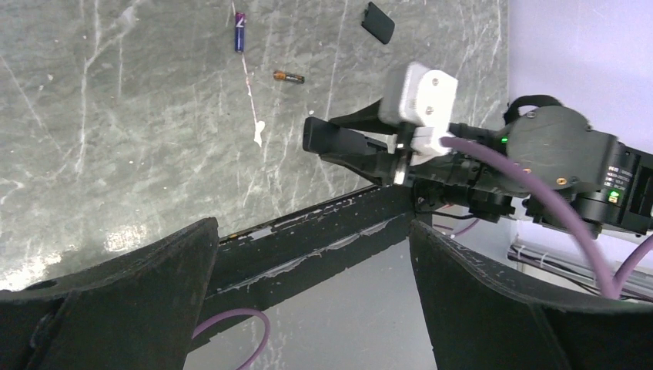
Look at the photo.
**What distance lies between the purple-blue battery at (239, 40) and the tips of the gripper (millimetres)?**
322 mm

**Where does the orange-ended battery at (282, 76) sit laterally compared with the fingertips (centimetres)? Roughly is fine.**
5 cm to the left

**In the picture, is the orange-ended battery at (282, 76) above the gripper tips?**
yes

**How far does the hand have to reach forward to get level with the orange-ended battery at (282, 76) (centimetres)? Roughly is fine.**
30 cm

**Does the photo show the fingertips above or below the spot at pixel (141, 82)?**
below

